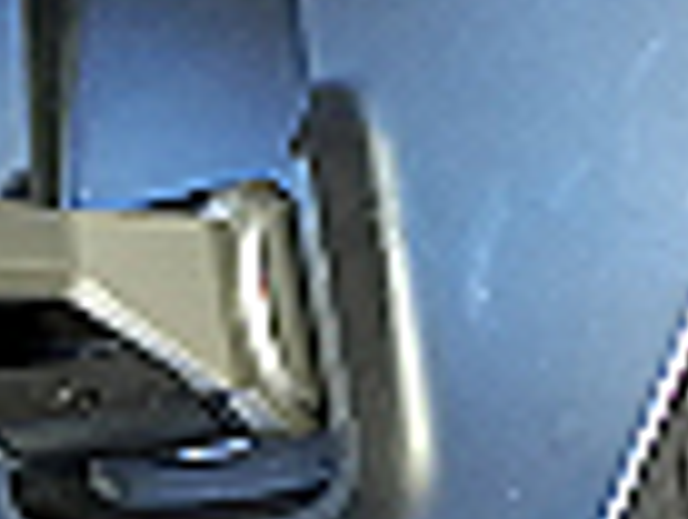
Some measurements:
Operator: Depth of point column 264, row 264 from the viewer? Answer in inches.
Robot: About 15.6 inches
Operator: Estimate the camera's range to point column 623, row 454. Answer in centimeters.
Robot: About 39.4 centimeters
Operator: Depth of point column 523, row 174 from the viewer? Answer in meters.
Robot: About 0.429 meters
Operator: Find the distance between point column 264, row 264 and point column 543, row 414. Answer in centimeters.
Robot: About 14.8 centimeters
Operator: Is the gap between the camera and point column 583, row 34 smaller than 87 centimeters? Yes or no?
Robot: Yes
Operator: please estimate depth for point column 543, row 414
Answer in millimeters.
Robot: About 408 millimeters
